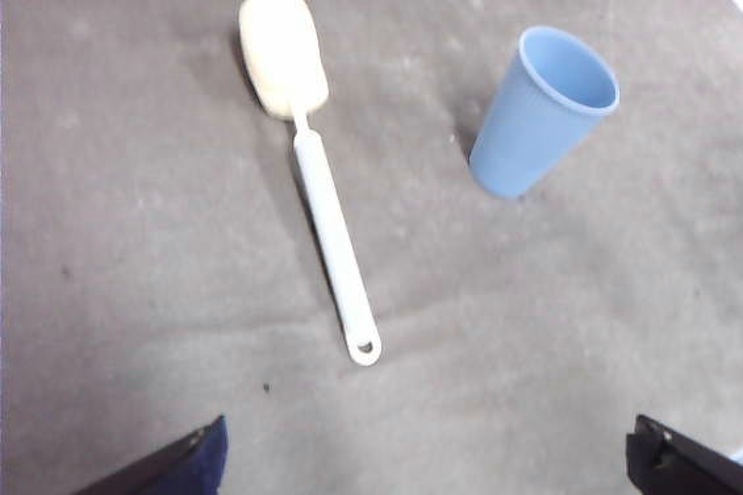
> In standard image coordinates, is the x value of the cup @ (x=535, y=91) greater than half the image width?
yes
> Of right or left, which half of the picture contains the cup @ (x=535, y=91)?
right
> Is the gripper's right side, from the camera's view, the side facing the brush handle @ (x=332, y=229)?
no
